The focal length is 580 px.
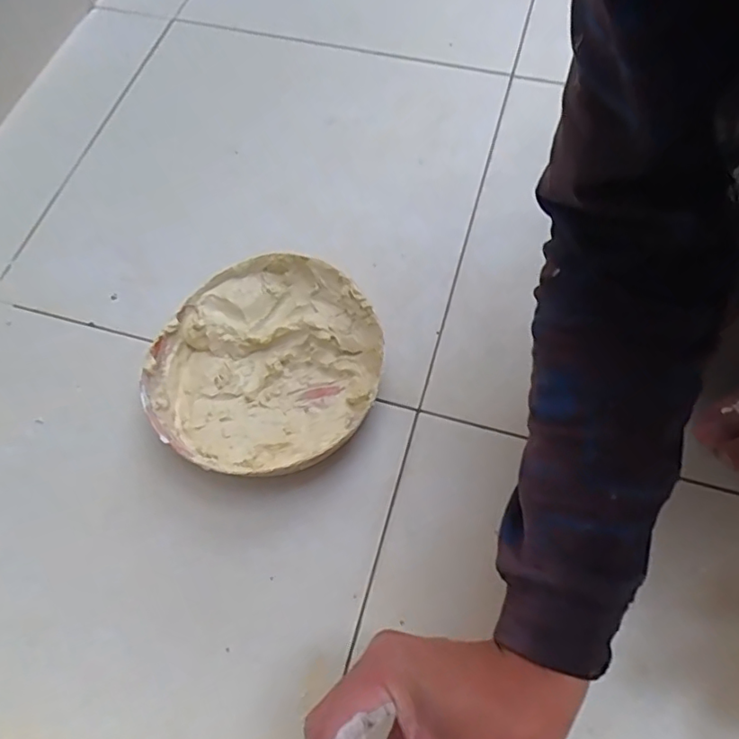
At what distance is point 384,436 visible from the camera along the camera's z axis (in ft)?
1.496

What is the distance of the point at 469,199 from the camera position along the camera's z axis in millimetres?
552

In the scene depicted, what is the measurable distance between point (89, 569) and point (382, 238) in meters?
0.359

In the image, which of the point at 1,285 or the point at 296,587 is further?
the point at 1,285

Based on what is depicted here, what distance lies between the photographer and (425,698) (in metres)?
0.265

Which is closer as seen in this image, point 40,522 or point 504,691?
point 504,691

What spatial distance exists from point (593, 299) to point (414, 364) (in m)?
0.201

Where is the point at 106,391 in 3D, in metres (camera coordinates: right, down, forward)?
(-0.217, 0.018, 0.475)

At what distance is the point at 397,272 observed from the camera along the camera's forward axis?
0.521 meters

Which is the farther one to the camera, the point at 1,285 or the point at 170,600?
the point at 1,285

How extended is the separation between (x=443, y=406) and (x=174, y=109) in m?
0.436

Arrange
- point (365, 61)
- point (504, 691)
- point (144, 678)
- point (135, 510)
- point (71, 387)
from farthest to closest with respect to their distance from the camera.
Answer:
point (365, 61) > point (71, 387) > point (135, 510) > point (144, 678) > point (504, 691)

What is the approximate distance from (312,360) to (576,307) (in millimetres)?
229

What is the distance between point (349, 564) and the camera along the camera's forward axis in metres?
0.414

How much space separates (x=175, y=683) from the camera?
0.381 metres

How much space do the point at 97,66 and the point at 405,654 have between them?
67.6cm

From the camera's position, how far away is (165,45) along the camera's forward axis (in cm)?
65.7

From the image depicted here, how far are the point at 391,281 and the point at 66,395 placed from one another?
291mm

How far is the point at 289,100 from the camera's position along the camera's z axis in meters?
0.622

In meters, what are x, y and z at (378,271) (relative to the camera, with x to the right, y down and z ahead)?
(0.009, -0.089, 0.520)

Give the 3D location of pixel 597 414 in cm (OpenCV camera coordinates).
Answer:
(11.6, 2.3, 29.5)

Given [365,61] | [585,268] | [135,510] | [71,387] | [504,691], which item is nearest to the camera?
[504,691]

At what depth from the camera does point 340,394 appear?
0.466m
